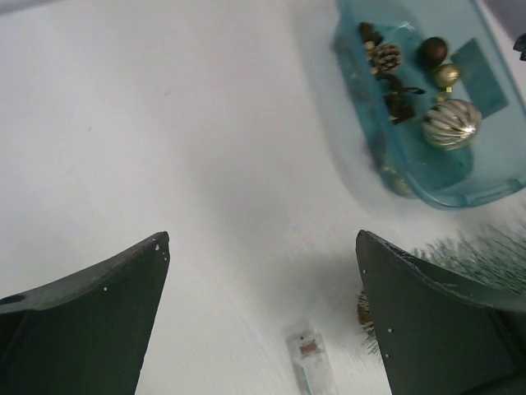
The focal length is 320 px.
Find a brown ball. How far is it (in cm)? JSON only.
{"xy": [431, 55], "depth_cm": 51.9}
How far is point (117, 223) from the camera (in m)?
0.36
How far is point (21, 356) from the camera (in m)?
0.06
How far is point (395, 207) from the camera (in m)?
0.47
